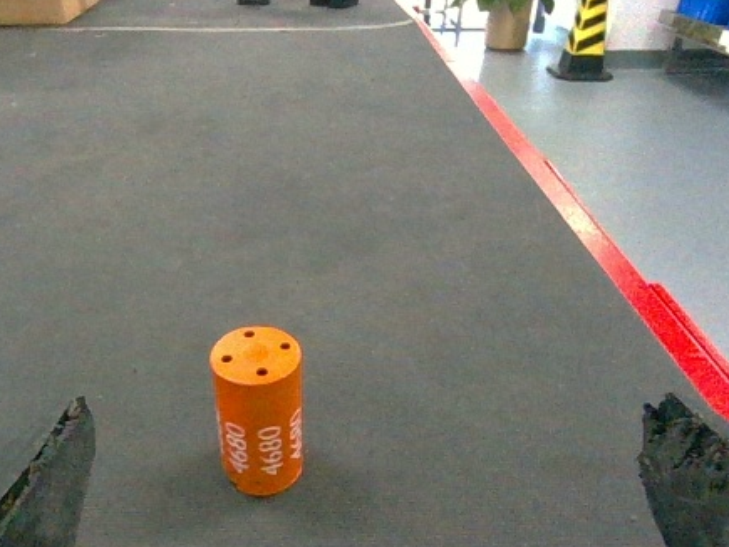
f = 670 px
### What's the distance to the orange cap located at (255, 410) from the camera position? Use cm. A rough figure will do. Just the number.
31

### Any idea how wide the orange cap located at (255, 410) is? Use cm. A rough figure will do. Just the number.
4

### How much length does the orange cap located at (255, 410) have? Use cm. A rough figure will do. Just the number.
9

